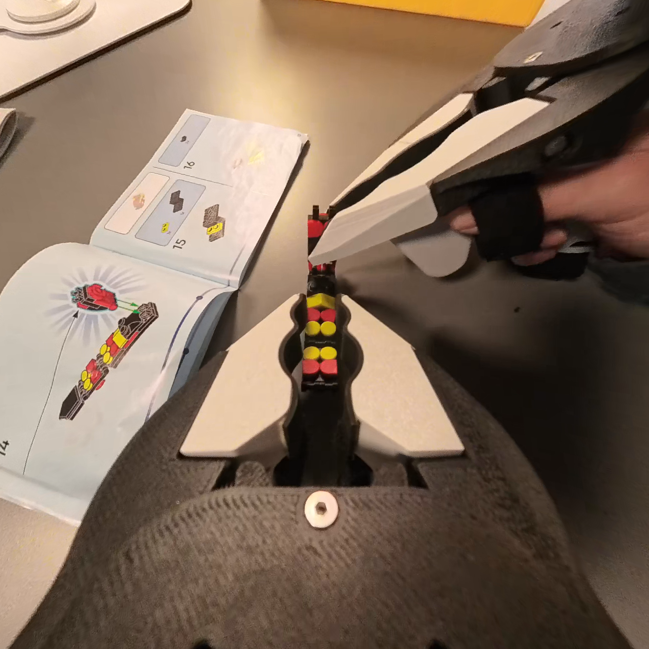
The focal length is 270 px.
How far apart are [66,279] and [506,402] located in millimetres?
239

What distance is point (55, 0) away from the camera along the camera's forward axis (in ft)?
0.82

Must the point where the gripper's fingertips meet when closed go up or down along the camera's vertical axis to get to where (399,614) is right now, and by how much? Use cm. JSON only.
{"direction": "down", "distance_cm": 5.7}

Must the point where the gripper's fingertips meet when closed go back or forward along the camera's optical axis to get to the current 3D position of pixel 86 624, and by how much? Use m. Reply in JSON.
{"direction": "back", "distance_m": 0.114}

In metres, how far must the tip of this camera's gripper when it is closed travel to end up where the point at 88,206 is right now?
0.18

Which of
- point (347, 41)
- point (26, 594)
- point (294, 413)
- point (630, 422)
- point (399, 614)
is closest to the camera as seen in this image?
point (399, 614)

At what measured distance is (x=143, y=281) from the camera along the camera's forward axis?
0.14 metres

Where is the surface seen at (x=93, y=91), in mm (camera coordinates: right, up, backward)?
(-191, 193, -225)

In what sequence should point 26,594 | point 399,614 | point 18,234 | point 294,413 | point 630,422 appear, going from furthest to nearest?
point 18,234 → point 630,422 → point 26,594 → point 294,413 → point 399,614

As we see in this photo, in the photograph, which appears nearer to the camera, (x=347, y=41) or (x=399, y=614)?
(x=399, y=614)

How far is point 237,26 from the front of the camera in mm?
256

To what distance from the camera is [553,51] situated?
0.314 feet

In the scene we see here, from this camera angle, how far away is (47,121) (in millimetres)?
213

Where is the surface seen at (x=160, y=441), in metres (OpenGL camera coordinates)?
(-0.039, -0.028, -0.066)

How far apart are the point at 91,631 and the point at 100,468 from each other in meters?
0.11

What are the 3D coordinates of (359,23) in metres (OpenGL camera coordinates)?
(0.033, 0.286, -0.259)

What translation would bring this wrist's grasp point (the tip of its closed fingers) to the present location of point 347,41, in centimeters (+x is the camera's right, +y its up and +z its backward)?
(2.1, 24.4, -9.7)

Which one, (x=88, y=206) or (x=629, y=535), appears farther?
(x=88, y=206)

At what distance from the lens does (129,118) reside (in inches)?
8.44

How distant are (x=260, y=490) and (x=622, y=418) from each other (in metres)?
0.19

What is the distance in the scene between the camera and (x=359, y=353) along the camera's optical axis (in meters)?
0.10

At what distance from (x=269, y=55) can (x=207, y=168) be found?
0.14m

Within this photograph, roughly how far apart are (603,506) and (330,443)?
0.13m

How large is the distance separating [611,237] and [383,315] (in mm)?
102

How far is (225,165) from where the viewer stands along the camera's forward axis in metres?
0.20

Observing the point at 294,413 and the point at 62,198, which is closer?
the point at 294,413

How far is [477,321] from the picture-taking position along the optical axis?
16.0 cm
